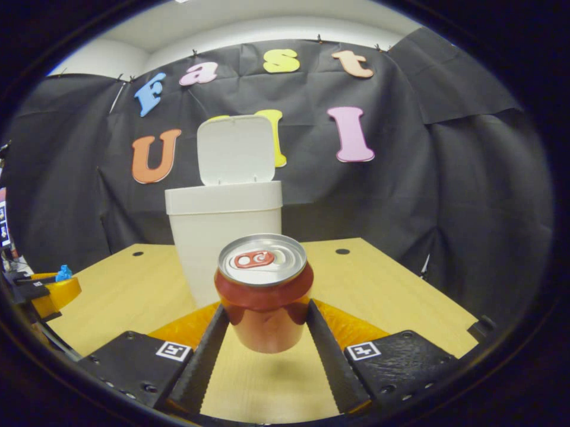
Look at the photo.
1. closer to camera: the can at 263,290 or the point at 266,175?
the can at 263,290
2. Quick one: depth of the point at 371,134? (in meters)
~0.687 m
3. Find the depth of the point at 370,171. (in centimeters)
~72.1 cm
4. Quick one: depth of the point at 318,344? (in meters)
~0.089 m
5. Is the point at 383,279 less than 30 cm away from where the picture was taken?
no
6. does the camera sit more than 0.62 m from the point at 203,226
no
